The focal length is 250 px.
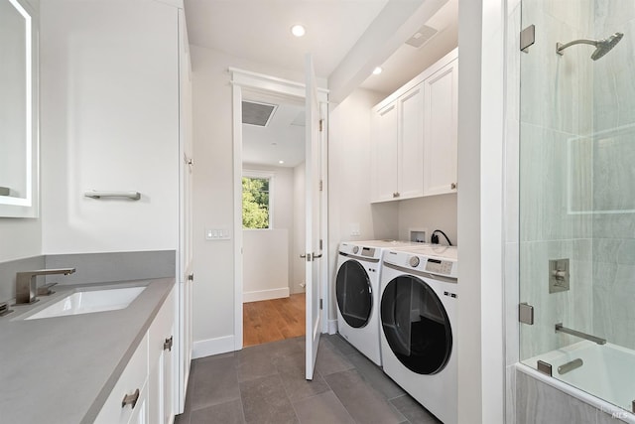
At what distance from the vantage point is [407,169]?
2197mm

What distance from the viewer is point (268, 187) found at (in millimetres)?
5680

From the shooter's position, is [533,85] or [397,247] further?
[397,247]

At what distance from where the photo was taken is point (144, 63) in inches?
53.2

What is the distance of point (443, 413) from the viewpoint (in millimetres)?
1372

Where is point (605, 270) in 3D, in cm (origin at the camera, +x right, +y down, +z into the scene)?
(146, 30, 127)

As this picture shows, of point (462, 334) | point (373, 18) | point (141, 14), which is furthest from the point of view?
point (373, 18)

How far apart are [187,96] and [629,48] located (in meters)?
2.40

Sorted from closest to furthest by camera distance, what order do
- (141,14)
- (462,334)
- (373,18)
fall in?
(462,334) < (141,14) < (373,18)

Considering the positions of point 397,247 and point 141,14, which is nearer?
point 141,14

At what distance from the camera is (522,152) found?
115cm

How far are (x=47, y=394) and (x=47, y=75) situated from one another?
4.85 feet

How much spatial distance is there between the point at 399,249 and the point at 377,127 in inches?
54.6

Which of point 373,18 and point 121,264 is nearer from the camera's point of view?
point 121,264

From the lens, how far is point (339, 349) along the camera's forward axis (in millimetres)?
2227

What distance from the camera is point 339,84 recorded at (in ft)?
7.77

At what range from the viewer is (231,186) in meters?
2.23

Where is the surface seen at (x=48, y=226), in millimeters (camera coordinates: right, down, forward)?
(-1308, 72, 1210)

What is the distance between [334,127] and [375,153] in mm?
502

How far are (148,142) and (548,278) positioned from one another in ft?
7.12

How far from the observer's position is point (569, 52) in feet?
4.11

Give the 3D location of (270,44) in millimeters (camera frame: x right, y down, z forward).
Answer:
(-395, -1405, 2088)

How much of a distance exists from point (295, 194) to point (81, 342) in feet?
16.9
